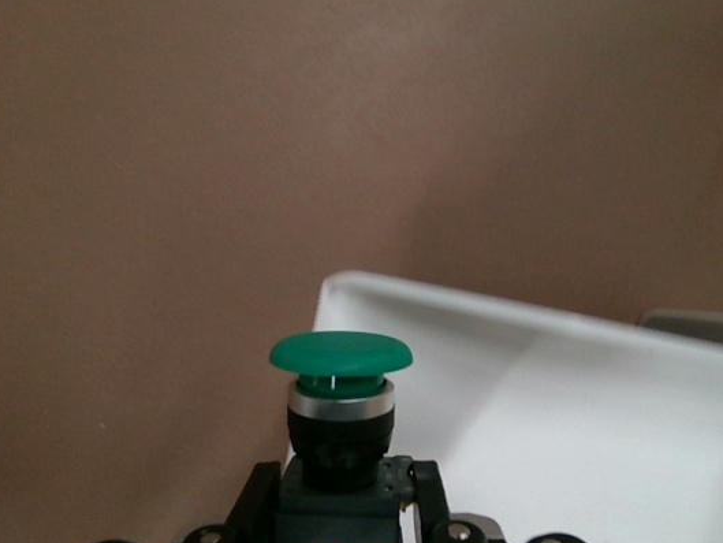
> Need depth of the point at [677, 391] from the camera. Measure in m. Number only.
0.199
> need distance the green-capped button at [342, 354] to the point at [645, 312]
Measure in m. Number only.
0.227
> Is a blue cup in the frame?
nope
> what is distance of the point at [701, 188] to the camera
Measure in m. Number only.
0.290
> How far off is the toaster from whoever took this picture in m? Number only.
not in view
